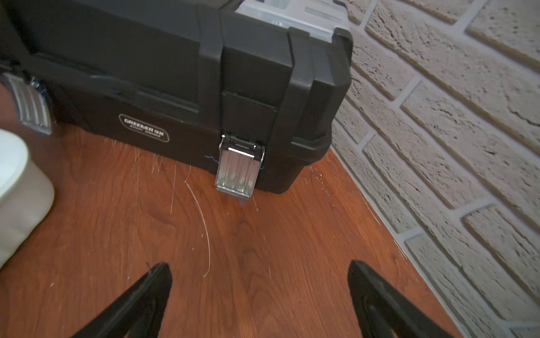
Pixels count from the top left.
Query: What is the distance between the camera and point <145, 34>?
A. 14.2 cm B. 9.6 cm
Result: A.
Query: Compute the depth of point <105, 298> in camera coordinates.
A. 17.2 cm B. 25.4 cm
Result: A.
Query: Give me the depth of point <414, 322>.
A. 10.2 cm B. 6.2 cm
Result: B.
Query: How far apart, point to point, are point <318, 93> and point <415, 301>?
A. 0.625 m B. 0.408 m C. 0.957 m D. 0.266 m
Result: D.
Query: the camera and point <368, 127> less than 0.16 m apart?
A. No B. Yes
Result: A.
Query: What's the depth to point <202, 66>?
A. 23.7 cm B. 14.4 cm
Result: B.
